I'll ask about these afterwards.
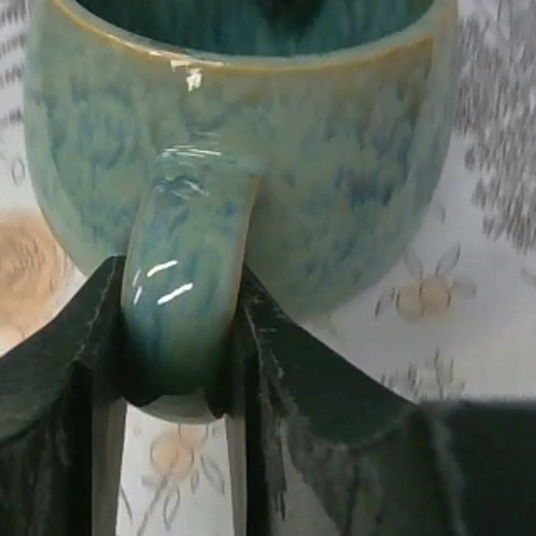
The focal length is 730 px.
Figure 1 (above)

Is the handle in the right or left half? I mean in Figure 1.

Left

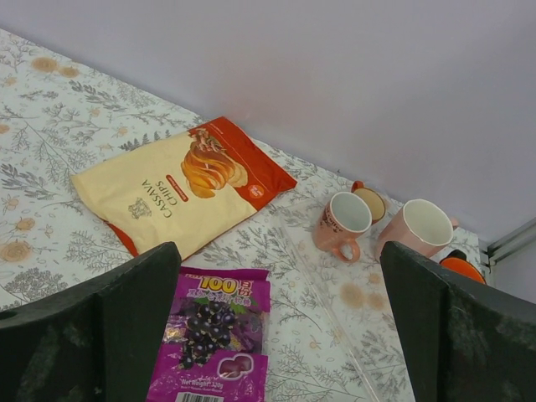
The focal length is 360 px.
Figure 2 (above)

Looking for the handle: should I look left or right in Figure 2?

Right

